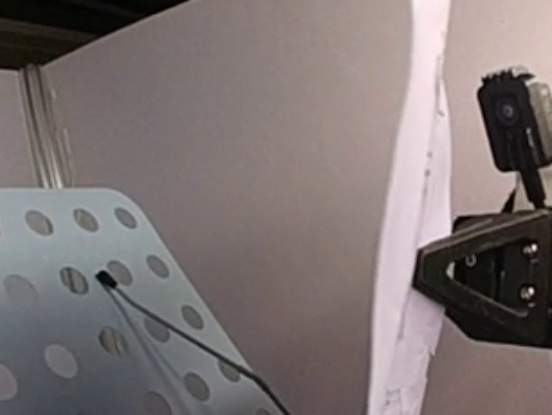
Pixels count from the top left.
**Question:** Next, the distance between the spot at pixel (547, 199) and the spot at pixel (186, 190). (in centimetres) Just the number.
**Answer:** 59.6

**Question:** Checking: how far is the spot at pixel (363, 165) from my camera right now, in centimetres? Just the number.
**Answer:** 73.4

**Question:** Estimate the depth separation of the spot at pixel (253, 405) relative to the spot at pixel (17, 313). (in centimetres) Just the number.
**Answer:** 8.9

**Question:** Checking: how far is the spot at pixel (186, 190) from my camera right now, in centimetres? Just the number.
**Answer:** 83.4

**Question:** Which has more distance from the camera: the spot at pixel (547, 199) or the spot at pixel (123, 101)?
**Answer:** spot at pixel (123, 101)

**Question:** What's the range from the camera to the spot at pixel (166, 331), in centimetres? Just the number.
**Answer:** 35.0

